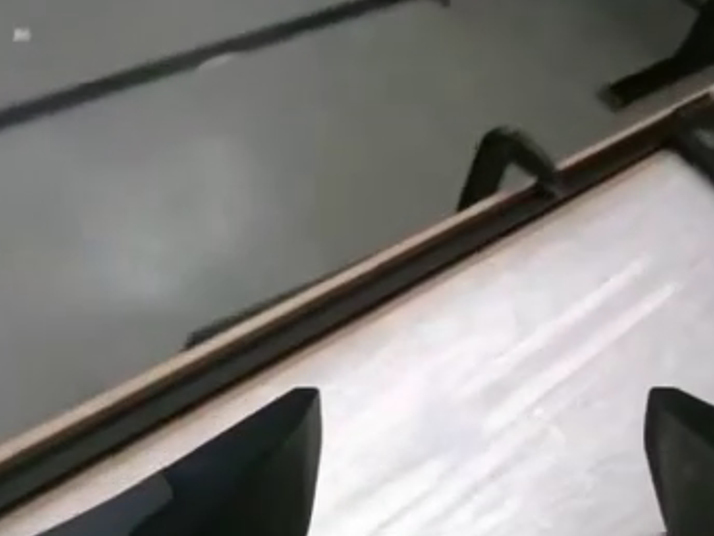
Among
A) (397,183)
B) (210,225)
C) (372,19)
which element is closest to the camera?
(210,225)

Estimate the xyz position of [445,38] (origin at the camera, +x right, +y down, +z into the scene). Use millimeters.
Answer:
(269, -686, 2026)

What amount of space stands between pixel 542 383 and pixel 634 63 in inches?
76.83

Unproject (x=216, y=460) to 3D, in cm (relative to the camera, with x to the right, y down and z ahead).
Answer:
(-1.6, 2.2, 7.8)

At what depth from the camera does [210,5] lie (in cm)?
199.2

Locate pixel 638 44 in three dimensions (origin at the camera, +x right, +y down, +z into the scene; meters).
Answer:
(0.915, -0.724, 2.130)

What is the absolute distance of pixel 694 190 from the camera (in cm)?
54.7

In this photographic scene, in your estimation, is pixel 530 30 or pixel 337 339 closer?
pixel 337 339

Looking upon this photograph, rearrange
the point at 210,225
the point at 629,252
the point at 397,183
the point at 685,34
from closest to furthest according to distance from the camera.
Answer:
the point at 629,252 → the point at 210,225 → the point at 397,183 → the point at 685,34

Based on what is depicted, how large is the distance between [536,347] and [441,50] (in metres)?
1.704

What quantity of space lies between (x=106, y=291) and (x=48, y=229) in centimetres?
21.0

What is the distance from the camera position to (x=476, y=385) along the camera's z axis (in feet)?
1.372

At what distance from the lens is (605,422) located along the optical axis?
1.349 ft

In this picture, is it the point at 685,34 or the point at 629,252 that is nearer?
the point at 629,252

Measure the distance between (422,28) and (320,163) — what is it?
0.662 meters

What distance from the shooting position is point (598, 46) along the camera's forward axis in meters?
2.102

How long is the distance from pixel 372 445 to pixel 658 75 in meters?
2.003

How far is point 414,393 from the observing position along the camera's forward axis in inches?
16.14

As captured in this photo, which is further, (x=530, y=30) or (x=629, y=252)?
(x=530, y=30)

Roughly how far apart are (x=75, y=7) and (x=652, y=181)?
1.813 meters

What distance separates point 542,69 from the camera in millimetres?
1995

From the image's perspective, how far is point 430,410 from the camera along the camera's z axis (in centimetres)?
40.5

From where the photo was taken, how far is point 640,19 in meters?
2.222
